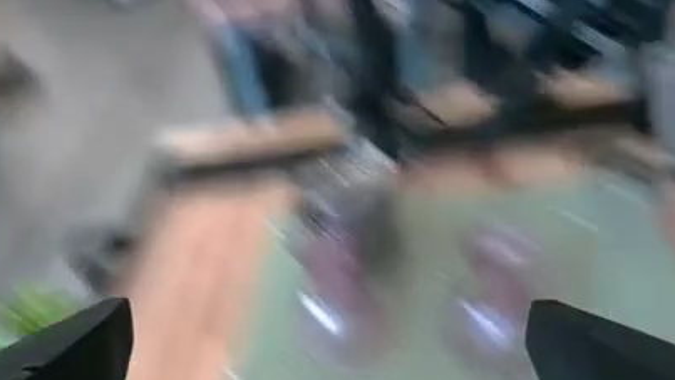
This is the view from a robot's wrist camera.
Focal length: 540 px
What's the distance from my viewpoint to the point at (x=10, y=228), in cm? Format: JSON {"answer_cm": 264.7}
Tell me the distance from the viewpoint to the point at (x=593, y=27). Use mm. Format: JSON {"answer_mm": 388}
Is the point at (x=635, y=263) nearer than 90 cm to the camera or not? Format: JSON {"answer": true}
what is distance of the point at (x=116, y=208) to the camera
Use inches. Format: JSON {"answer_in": 102.5}
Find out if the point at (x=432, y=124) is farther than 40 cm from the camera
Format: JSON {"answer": true}
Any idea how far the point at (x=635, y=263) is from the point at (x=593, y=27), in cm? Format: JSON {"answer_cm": 17.0}
